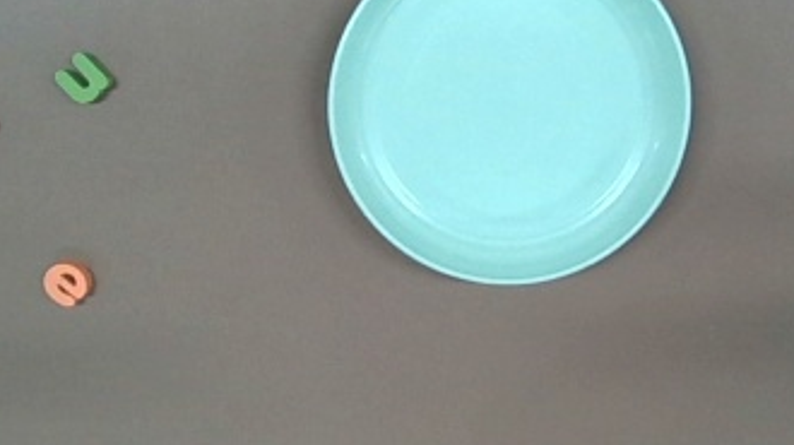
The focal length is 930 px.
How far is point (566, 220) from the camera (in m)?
0.544
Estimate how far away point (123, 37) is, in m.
0.522
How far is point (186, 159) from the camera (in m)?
0.540
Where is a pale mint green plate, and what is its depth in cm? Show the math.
Pixel: (508, 82)
Edge pixels: (328, 104), (689, 104)
Apparent size = 689 − 328 = 361 px
Actual size ≈ 19.8 cm
Depth = focal length × actual size / apparent size = 930 × 19.8 / 361 = 51.0 cm
